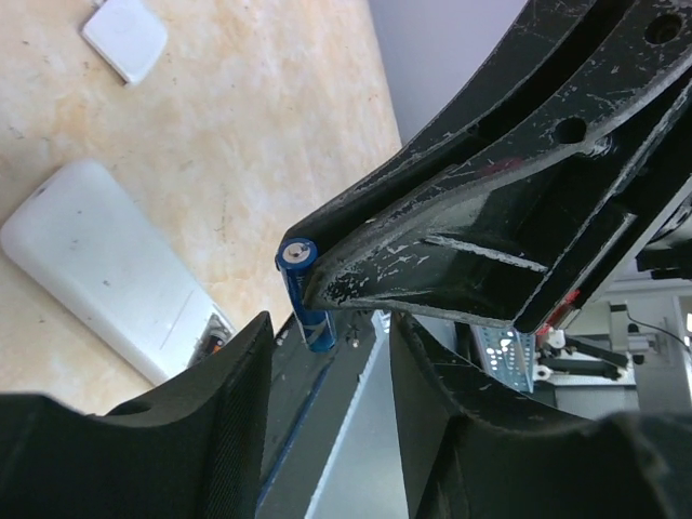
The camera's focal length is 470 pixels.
the blue battery seen at x=296, y=256 depth:
12 centimeters
the blue battery seen at x=296, y=256 offset left or right:
1 centimeter to the left
